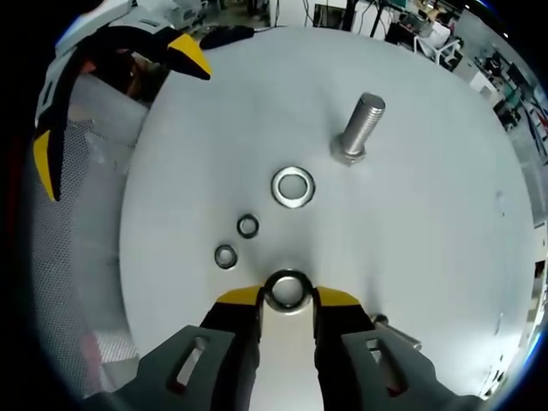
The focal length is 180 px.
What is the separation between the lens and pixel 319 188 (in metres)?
0.143

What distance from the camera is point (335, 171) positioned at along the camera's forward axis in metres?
0.148

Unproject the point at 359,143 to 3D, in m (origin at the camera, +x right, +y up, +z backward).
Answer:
(0.061, 0.051, -0.126)

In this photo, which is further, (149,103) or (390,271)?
(149,103)

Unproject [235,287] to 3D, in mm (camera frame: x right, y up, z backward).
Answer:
(-34, -58, -124)

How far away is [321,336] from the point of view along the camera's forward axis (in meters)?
0.066

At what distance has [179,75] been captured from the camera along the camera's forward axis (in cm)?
19.9

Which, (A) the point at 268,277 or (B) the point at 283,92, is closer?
(A) the point at 268,277

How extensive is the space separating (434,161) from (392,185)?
87 mm

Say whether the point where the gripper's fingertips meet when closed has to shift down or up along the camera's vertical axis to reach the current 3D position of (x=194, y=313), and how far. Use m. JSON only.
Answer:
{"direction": "down", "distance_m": 0.023}

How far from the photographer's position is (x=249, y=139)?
0.157 meters

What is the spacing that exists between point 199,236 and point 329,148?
0.135 m

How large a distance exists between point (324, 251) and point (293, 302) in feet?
0.146

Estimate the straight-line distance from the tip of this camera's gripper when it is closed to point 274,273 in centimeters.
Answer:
1.8

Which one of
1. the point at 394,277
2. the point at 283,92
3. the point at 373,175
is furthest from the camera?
the point at 283,92

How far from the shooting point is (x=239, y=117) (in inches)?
6.49

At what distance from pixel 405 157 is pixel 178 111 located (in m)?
0.264

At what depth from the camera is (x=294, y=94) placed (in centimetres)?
17.4

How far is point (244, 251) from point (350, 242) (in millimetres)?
81

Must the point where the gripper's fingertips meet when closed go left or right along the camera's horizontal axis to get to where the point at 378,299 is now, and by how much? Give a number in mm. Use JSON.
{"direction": "right", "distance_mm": 75}

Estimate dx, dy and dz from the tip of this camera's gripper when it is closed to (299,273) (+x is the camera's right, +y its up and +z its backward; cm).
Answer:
(0.9, 1.5, 0.0)

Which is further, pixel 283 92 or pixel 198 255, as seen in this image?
pixel 283 92

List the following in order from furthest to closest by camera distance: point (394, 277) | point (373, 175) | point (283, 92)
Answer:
point (283, 92) → point (373, 175) → point (394, 277)

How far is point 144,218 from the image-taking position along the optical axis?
0.139 m

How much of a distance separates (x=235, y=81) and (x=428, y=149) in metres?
0.254

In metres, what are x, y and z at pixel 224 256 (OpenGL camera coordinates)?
(-0.043, -0.036, -0.130)

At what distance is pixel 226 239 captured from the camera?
13.4 cm
